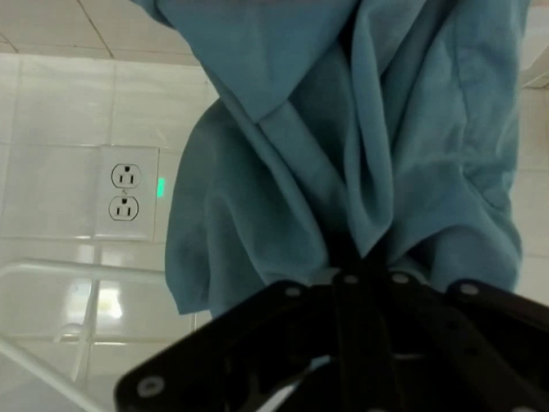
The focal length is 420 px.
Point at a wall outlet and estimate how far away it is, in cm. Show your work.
Position in the image: (127, 178)
Edges: (123, 239), (130, 147)
Apparent span = √((130 - 123)² + (239 - 147)²) = 92 px
Physical span ≈ 11.0 cm
Depth = focal length × physical span / apparent span = 420 × 11.0 / 92 = 50.2 cm
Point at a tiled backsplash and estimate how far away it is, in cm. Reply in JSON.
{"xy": [20, 116], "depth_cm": 50.0}
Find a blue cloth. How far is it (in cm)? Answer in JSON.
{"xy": [353, 142], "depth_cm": 14.9}
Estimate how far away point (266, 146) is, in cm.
15.4
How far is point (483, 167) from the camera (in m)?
0.162
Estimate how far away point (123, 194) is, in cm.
49.3
